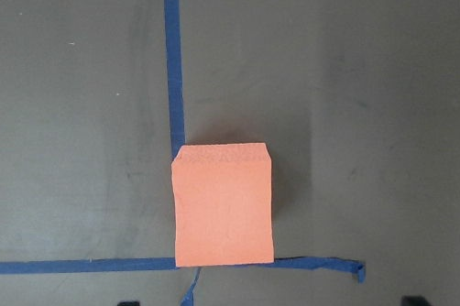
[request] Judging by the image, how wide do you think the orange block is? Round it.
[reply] Approx. 6 cm
